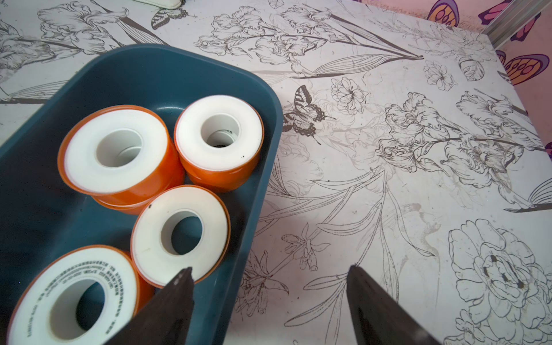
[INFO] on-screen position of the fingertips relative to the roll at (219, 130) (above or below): below
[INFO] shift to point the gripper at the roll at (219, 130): left by 5 cm, up by 4 cm
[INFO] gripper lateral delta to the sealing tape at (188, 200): left by 7 cm
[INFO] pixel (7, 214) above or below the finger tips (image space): above
